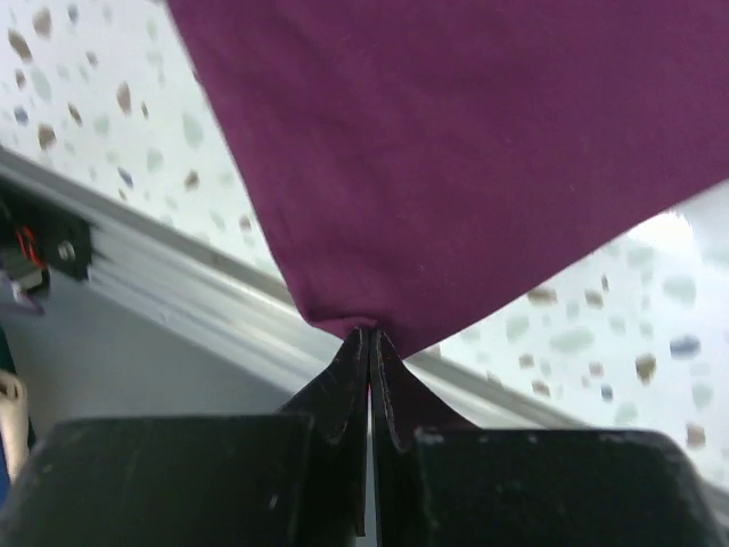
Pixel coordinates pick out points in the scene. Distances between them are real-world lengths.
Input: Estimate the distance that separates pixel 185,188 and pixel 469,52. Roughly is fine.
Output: approx. 0.23 m
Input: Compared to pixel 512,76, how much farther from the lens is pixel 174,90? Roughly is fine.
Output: approx. 0.09 m
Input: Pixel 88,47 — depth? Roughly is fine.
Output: approx. 0.31 m
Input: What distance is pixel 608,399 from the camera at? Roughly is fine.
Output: approx. 0.30 m
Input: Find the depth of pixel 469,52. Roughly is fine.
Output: approx. 0.21 m
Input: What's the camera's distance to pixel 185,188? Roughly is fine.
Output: approx. 0.34 m
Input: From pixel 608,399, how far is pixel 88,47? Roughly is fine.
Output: approx. 0.43 m
